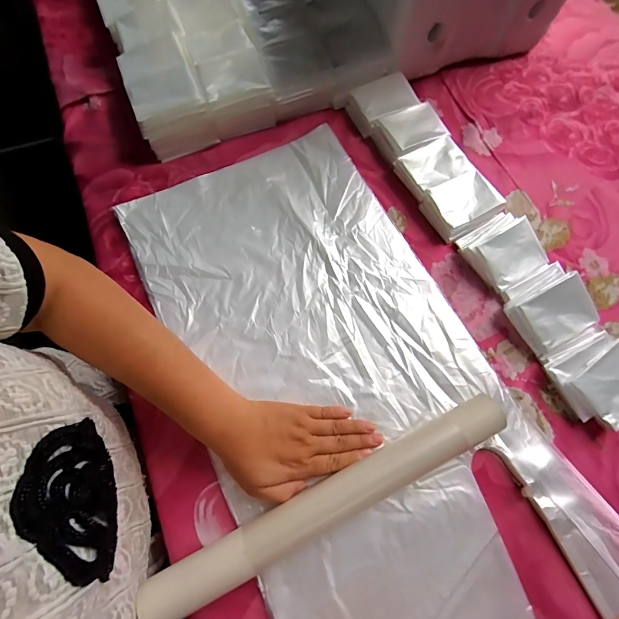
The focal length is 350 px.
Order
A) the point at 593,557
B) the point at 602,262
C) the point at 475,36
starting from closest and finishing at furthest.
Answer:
1. the point at 593,557
2. the point at 602,262
3. the point at 475,36

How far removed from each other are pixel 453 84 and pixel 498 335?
0.40 m

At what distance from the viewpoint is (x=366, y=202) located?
1.510ft

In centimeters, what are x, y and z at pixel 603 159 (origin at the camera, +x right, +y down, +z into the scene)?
(42.7, -21.8, 50.3)

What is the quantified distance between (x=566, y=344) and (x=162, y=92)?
0.57 metres

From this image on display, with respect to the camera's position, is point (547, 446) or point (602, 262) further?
point (602, 262)

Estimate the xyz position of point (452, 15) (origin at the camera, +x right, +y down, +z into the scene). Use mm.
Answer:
(192, -394, 464)

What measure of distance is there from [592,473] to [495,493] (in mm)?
104

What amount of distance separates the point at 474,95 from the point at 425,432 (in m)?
0.51

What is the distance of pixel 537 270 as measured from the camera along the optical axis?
1.393ft

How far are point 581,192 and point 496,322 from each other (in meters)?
0.24

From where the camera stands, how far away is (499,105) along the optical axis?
1.721 ft

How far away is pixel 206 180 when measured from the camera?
18.62 inches

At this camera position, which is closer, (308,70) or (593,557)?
(593,557)

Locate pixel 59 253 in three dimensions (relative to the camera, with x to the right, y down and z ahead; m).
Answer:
(-0.207, -0.046, 0.287)

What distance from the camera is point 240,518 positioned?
0.33 meters

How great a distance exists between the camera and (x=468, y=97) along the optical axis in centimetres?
53.0

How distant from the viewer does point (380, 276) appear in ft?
1.39

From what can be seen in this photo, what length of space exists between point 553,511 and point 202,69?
0.65 m

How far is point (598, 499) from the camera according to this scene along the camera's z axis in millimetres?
308

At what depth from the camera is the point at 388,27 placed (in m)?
0.47

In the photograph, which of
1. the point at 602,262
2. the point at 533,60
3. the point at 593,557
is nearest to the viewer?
the point at 593,557
